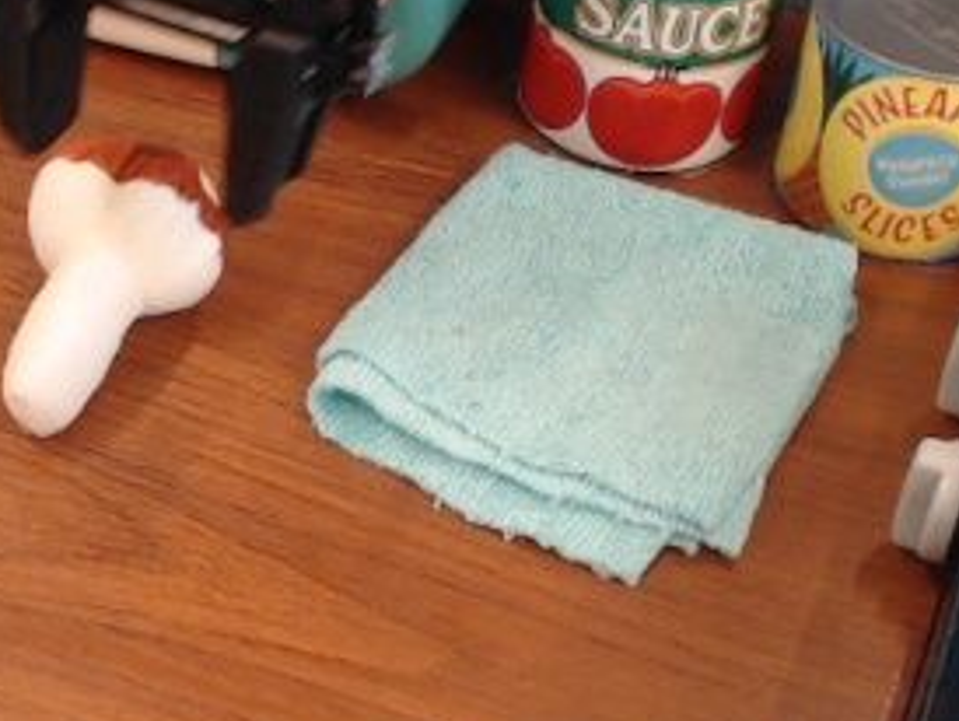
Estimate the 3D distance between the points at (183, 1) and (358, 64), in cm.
4.0
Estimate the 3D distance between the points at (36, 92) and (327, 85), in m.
0.068
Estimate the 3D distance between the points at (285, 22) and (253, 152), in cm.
3.1
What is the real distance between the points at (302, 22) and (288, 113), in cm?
1.9
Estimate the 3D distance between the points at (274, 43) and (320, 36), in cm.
1.0
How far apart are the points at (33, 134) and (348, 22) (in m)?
0.085
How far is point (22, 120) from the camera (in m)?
0.482
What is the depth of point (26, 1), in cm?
45.7
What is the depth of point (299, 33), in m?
0.439
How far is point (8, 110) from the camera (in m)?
0.482
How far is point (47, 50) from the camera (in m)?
0.477
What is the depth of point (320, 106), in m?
0.473
